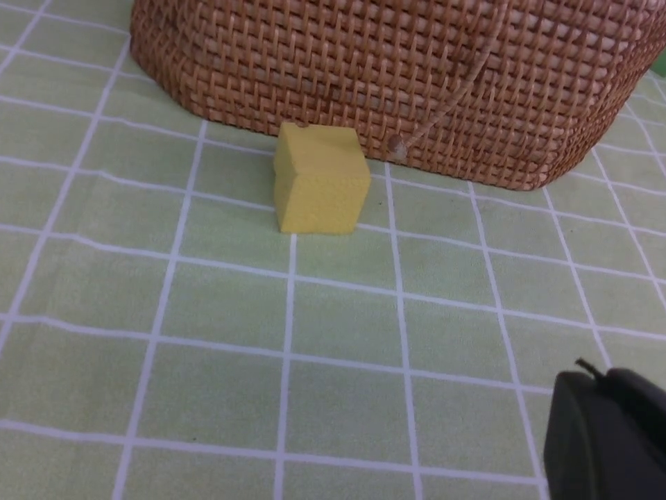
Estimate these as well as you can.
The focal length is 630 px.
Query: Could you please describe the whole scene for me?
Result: A green surface marked with pale grid lines fills most of the view. A brown woven basket sits along the top, with a yellow block just in front of it. Part of a dark object, probably the gripper, shows in the lower right corner.
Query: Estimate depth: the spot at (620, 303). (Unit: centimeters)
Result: approx. 31.0 centimetres
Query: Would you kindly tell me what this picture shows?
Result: The picture shows a small yellow block in front of a brown woven basket on a green surface with pale grid lines, with a dark object at the lower right edge.
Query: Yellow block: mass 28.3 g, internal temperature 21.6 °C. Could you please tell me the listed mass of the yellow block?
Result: 28.3 g
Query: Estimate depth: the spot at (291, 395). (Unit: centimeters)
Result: approx. 22.1 centimetres
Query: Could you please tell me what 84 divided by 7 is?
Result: It is 12.
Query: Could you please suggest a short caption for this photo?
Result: A yellow block rests beside a woven brown basket on a green checked surface.
